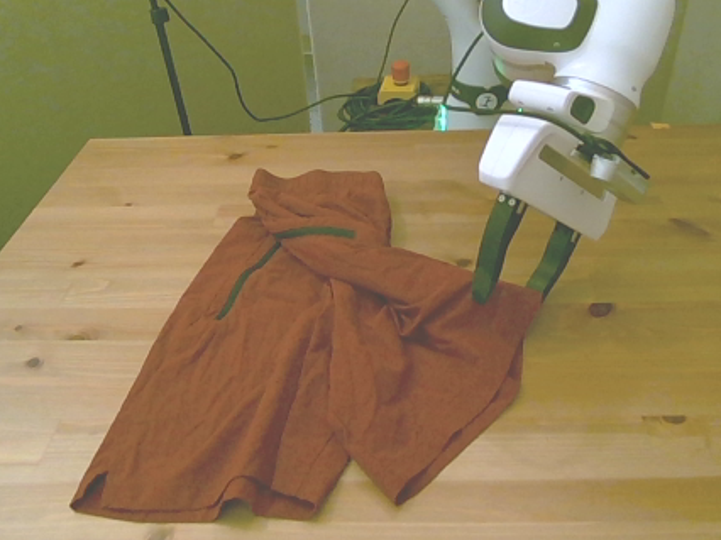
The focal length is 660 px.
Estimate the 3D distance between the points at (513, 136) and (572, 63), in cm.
10.8
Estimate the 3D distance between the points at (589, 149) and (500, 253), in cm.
12.9
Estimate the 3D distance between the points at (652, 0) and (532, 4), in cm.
10.8
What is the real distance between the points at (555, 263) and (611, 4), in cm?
25.3
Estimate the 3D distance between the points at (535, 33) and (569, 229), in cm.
19.7
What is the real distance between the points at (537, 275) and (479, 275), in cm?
9.2
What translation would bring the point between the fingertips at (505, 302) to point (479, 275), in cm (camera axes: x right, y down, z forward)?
-2.9, -3.1, -3.1
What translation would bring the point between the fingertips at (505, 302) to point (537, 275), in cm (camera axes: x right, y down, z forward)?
3.8, -2.2, 3.1
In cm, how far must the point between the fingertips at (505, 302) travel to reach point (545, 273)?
5.7
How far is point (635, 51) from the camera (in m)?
0.601
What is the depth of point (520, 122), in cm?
57.4
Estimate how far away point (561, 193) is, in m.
0.618
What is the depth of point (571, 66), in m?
0.619
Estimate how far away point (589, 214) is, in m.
0.663
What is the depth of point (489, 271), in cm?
60.0
